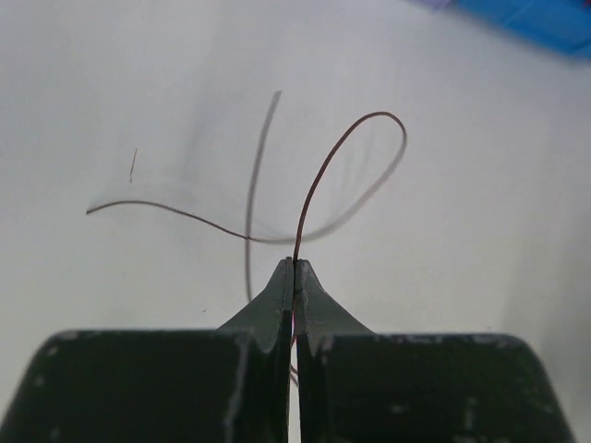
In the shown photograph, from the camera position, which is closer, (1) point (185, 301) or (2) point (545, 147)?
(1) point (185, 301)

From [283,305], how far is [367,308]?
225 mm

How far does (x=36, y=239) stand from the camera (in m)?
0.26

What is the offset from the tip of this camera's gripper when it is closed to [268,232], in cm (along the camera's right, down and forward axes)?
(-2.3, -0.7, 13.7)

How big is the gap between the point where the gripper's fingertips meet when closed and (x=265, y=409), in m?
0.10

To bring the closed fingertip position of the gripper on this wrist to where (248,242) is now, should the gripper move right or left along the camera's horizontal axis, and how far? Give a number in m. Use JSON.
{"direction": "left", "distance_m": 0.038}

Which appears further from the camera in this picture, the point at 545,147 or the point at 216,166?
the point at 545,147

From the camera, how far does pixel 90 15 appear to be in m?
0.26

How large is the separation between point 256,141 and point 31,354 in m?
0.23

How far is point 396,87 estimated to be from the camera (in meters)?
0.30

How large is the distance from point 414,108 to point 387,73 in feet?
0.12

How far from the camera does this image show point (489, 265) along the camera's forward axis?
322mm

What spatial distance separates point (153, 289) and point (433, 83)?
28.6cm

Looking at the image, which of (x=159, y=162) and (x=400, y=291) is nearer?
(x=159, y=162)

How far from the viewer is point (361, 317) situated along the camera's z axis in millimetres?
303

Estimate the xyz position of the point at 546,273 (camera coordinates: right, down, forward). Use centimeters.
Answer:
(23.3, 5.3, 33.3)

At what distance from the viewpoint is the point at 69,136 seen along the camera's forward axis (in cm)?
25.9

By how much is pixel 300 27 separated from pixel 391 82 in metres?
0.09

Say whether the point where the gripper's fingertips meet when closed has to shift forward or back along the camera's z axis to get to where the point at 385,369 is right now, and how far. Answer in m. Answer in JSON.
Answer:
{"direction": "back", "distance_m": 0.118}

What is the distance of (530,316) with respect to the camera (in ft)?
1.09

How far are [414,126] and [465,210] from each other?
88mm

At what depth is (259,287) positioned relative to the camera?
0.29 meters

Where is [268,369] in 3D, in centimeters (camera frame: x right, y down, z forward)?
(-0.4, 1.9, 4.5)

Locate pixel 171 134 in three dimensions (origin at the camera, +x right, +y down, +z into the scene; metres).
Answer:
(-0.097, -0.064, 0.270)

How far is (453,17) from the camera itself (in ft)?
1.00
